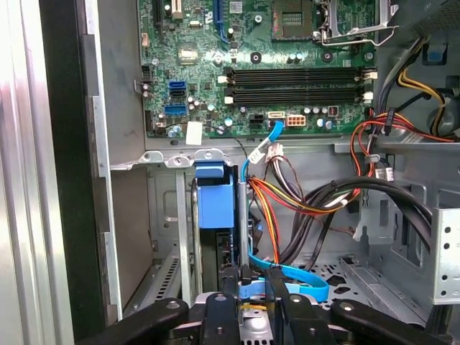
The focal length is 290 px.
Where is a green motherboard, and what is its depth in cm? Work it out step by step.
Pixel: (233, 66)
Opposite edges: (142, 68), (369, 68)
Size in the image = 369 - 142 = 227 px
Real size ≈ 23.4 cm
Depth = focal length * real size / size in the image = 290 * 23.4 / 227 = 29.9 cm
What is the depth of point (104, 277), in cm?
16.4
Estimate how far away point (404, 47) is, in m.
0.307
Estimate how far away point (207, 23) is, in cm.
29.6
